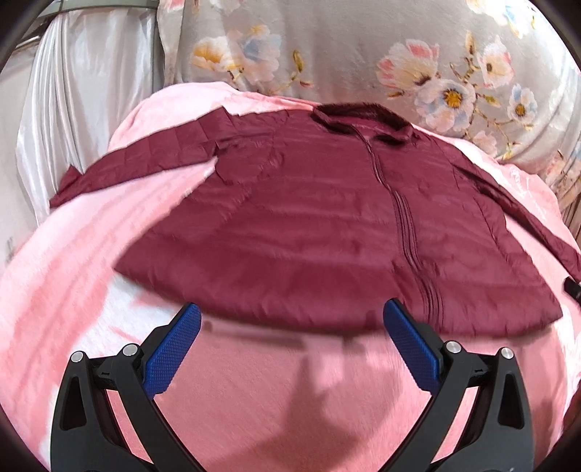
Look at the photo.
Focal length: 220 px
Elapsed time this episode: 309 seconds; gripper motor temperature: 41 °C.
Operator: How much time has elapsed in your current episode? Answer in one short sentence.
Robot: 309 seconds have elapsed in this episode.
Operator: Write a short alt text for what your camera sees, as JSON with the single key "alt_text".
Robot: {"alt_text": "A dark red zip-up jacket spread out on a pink and white bed, seen between two gripper fingers with blue pads"}
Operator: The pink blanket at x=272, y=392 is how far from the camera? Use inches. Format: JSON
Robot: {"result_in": 4.7}
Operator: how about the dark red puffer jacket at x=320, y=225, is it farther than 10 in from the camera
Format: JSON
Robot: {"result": false}
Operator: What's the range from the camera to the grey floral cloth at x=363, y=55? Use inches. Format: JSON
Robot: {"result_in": 16.6}
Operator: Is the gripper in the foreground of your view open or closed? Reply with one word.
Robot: Open
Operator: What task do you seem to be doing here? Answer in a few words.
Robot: Spreading out or folding a jacket
